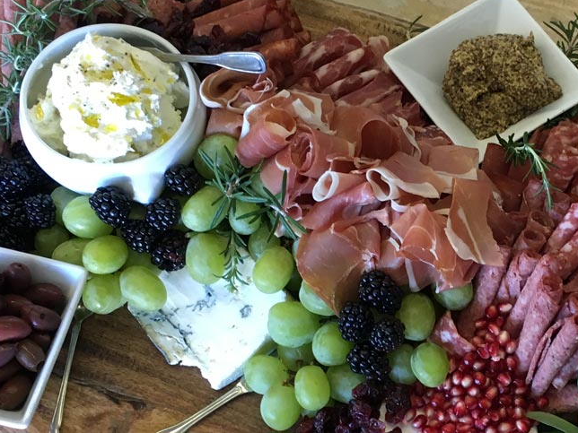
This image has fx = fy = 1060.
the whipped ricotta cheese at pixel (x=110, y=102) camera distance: 50 cm
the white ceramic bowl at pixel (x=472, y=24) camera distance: 62 cm
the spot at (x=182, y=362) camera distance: 55 cm
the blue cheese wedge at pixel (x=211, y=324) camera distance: 55 cm
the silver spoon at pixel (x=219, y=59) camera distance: 55 cm
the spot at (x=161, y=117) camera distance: 52 cm
